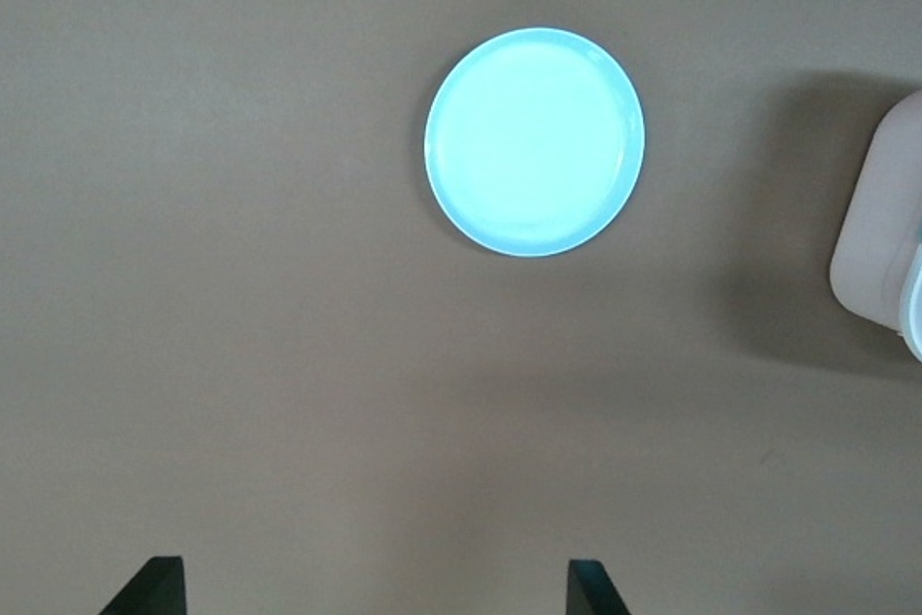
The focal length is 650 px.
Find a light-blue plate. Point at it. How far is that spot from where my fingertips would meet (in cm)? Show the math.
Where the fingertips would meet: pixel (375, 596), depth ≈ 16.4 cm
Light-blue plate: pixel (535, 126), depth ≈ 55.4 cm
Ahead = object depth - fingertip depth = 55.4 - 16.4 = 39.0 cm
Right of the fingertips ≈ 11.3 cm
Down from the fingertips ≈ -25.6 cm
Total distance = √(ahead² + right² + down²) = √(39.0² + 11.3² + (-25.6)²) = 48.0 cm
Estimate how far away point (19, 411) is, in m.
0.628
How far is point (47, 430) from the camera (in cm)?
63.3
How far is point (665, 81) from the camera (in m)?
0.548
